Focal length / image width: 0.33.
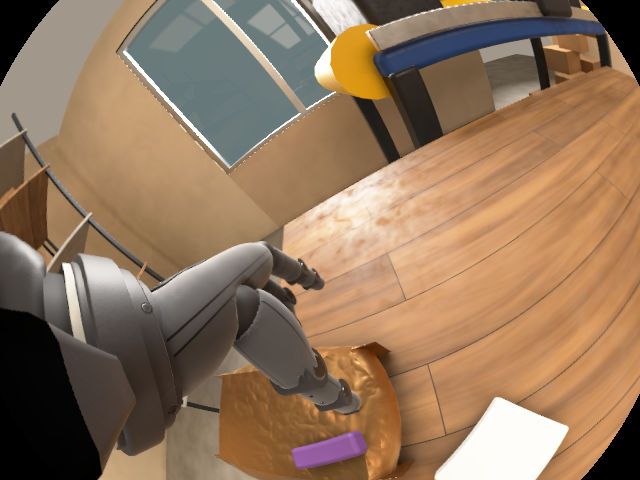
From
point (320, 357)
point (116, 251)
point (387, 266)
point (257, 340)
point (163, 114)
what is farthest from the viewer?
point (116, 251)

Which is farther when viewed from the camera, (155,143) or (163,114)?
(155,143)

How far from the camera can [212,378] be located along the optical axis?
1.409m

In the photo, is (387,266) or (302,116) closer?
(387,266)

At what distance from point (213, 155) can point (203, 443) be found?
8.266 feet

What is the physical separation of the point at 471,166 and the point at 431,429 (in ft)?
1.379

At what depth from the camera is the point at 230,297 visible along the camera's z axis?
7.2 cm

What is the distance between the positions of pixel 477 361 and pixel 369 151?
1.924m

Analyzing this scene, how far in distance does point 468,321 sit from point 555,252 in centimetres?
15.6

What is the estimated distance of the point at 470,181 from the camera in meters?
0.303

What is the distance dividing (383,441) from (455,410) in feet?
0.274

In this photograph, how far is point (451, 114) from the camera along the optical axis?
60.85 inches

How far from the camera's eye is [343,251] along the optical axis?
384 mm

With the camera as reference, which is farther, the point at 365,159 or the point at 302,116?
the point at 365,159

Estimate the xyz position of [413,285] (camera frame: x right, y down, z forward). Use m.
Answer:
(0.126, 0.061, 0.265)

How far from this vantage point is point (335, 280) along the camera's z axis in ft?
1.153

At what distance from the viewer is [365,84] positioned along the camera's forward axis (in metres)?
0.522

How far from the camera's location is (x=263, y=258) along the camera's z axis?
11.3cm

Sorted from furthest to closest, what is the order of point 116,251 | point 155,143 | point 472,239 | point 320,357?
point 116,251 → point 155,143 → point 472,239 → point 320,357

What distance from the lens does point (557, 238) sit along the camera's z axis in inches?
6.14

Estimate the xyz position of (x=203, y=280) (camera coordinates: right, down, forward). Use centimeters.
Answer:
(-4.2, 1.5, 6.8)

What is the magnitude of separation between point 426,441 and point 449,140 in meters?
0.553

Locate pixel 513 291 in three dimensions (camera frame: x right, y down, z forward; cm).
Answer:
(22.7, 6.0, 17.3)
